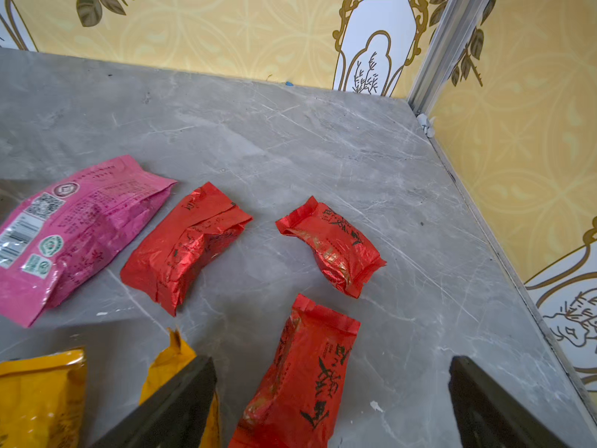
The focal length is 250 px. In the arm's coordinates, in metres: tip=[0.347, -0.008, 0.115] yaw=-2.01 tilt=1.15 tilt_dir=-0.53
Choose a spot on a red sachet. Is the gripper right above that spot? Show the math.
Red sachet: at (288, 417)
Spot straight below the gripper: (303, 394)
Offset right in the picture: about -0.007 m
Offset up in the picture: about -0.010 m
Picture right, in the arm's axes = (cos(yaw), sin(yaw)) = (cos(-2.01), sin(-2.01)) = (-0.425, -0.905)
Picture up, in the arm's axes = (-sin(yaw), cos(yaw)) = (0.905, -0.425)
Move = offset right * picture right + offset up * picture up = -0.007 * (-0.425, -0.905) + (-0.010) * (0.905, -0.425) = (-0.006, 0.011) m
Target = tip + move = (0.347, -0.008) + (-0.006, 0.011) = (0.341, 0.003) m
Distance to move = sqrt((-0.006)^2 + 0.011^2) = 0.013 m
Lined up (within 0.02 m)? 0.013 < 0.02, so yes
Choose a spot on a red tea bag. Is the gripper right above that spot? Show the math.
Red tea bag: at (348, 258)
Spot straight below the gripper: (303, 394)
Offset right in the picture: about 0.036 m
Offset up in the picture: about 0.098 m
Picture right, in the arm's axes = (cos(yaw), sin(yaw)) = (cos(-2.01), sin(-2.01)) = (-0.425, -0.905)
Picture up, in the arm's axes = (-sin(yaw), cos(yaw)) = (0.905, -0.425)
Move = offset right * picture right + offset up * picture up = 0.036 * (-0.425, -0.905) + 0.098 * (0.905, -0.425) = (0.073, -0.074) m
Target = tip + move = (0.347, -0.008) + (0.073, -0.074) = (0.420, -0.082) m
Distance to move = sqrt(0.073^2 + (-0.074)^2) = 0.104 m
Lined up (within 0.02 m)? 0.104 >= 0.02, so no
